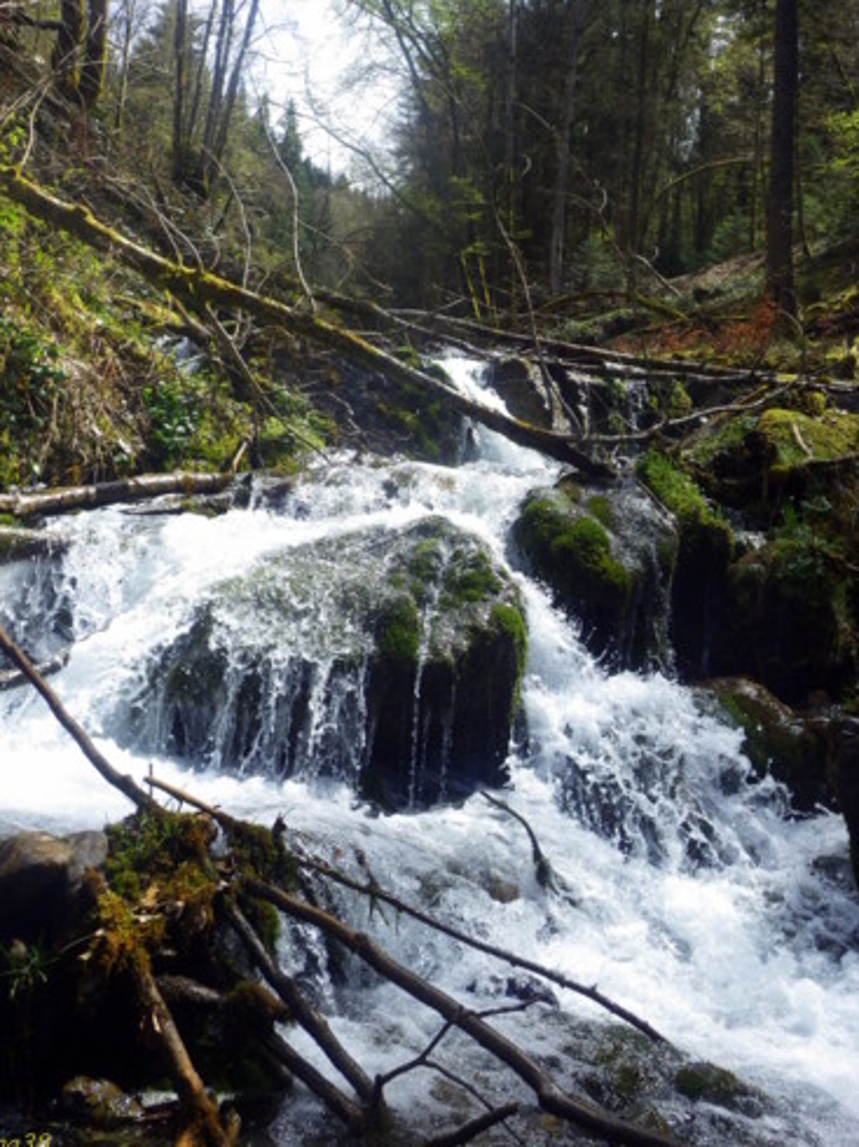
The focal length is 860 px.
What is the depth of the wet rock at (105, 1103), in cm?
262.3
